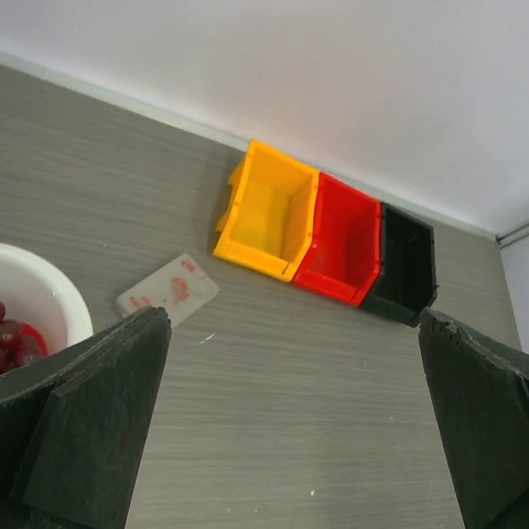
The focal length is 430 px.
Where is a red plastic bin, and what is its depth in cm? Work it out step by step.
Position in the image: (339, 267)
Endpoints: (330, 296), (357, 190)
Size in the image = sqrt((357 - 330)**2 + (296 - 190)**2) = 109 px
Real size ~ 18.2 cm
Depth = focal length * real size / size in the image = 430 * 18.2 / 109 = 71.8 cm
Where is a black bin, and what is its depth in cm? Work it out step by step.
Position in the image: (403, 289)
Endpoints: (394, 319), (415, 220)
Size in the image = sqrt((415 - 394)**2 + (319 - 220)**2) = 101 px
Real size ~ 18.1 cm
Depth = focal length * real size / size in the image = 430 * 18.1 / 101 = 77.1 cm
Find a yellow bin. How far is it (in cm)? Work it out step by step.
Position in the image: (266, 223)
Endpoints: (231, 196), (312, 226)
Size in the image = sqrt((312 - 231)**2 + (226 - 196)**2) = 86 px
Real size ~ 12.5 cm
Depth = focal length * real size / size in the image = 430 * 12.5 / 86 = 62.5 cm
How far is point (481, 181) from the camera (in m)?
0.865
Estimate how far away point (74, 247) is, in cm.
52.5
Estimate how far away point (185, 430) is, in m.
0.507
